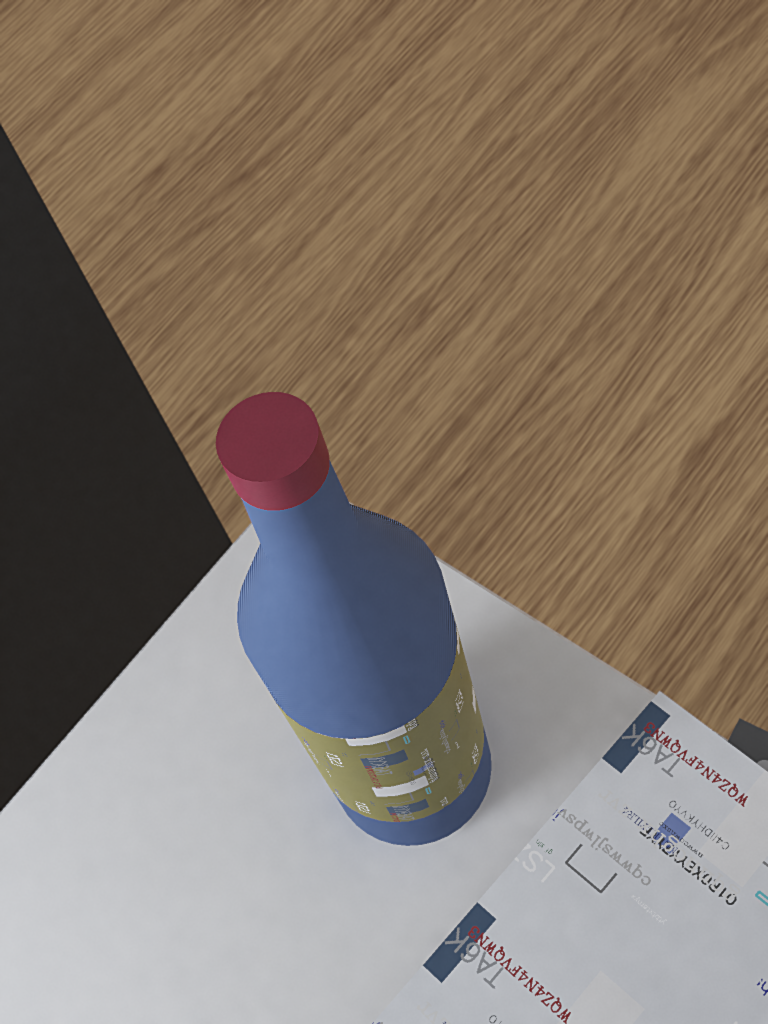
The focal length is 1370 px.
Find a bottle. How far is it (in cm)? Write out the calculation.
Location: (353, 633)
Opposite edges: (243, 646), (446, 590)
Apparent size = √((446 - 243)² + (646 - 590)²) = 211 px
Actual size ≈ 7.4 cm
Depth = focal length × actual size / apparent size = 1370 × 7.4 / 211 = 48.0 cm
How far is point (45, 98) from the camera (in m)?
2.136
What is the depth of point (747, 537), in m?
1.599
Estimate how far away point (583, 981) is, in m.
0.580
